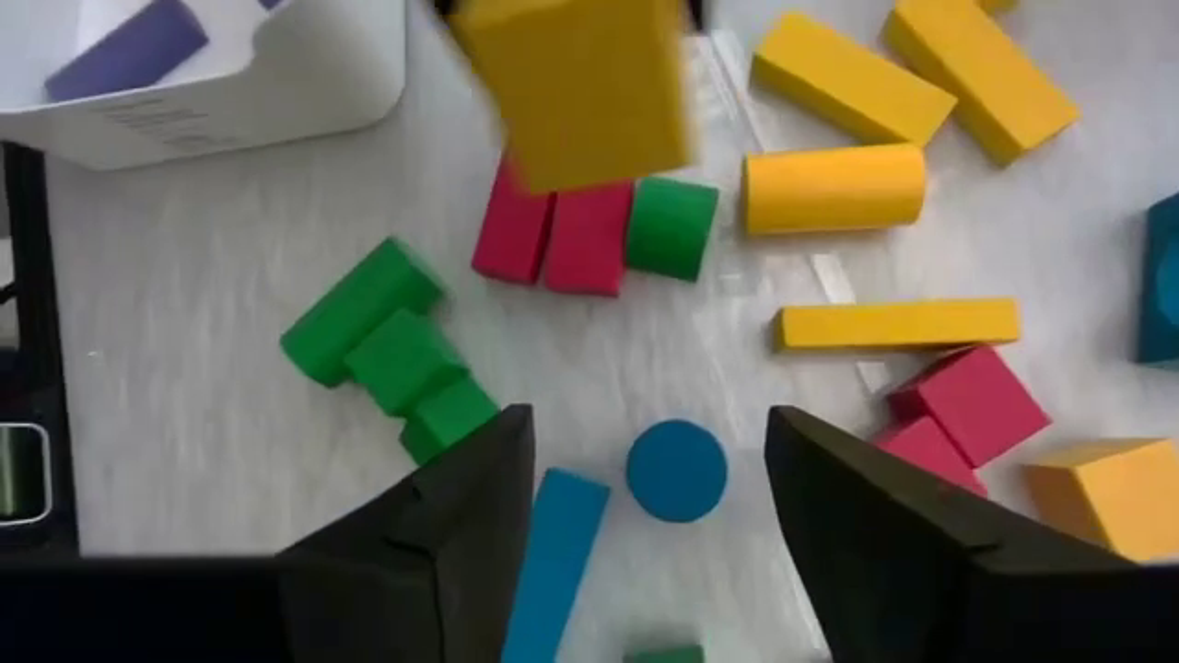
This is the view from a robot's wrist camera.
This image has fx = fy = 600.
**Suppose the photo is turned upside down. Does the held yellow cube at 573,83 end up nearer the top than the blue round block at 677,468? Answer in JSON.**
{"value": "no"}

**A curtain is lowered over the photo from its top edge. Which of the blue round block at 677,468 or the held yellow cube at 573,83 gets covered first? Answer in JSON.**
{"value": "the held yellow cube"}

